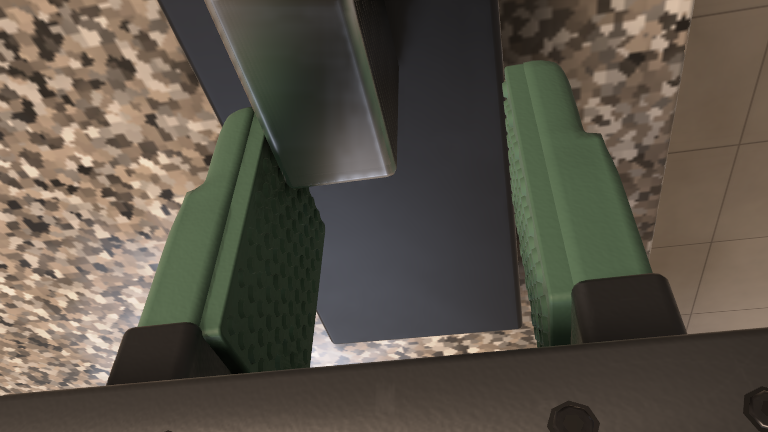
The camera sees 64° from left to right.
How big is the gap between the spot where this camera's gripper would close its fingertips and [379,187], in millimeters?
37

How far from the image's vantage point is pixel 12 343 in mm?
291

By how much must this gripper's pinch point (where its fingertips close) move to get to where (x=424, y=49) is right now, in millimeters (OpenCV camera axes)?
(5, -24, 5)

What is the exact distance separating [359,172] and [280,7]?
3.5 centimetres

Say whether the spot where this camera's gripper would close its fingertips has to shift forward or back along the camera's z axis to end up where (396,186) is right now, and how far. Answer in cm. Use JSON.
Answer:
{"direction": "forward", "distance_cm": 3.6}

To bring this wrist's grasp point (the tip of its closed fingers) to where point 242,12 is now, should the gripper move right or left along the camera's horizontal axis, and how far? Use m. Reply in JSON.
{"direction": "left", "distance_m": 0.025}

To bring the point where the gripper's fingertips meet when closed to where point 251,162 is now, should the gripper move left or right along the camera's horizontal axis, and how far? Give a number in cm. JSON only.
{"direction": "left", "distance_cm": 2.7}

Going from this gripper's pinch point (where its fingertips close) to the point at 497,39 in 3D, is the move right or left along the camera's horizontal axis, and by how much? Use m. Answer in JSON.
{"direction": "right", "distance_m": 0.020}

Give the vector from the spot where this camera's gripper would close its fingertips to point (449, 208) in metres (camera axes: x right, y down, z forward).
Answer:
(0.014, 0.010, 0.042)

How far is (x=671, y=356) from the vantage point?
0.063 m

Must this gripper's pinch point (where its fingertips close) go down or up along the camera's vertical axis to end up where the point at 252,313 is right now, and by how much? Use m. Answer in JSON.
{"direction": "down", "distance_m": 0.028}

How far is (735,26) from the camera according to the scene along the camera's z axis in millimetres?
1015

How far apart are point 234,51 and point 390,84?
1.36 inches

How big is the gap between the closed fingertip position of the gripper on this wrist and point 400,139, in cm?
2.5

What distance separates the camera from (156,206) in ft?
0.713

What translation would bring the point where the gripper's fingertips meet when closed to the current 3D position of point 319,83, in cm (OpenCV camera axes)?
(-1.5, -0.9, -2.9)

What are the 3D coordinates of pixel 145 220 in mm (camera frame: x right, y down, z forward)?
(-86, 2, 223)

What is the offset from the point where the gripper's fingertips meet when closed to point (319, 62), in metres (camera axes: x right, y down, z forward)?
(-0.014, -0.012, -0.032)

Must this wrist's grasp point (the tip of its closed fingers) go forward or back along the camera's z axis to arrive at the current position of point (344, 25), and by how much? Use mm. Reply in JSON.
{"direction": "back", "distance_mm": 37}

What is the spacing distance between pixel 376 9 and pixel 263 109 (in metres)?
0.029
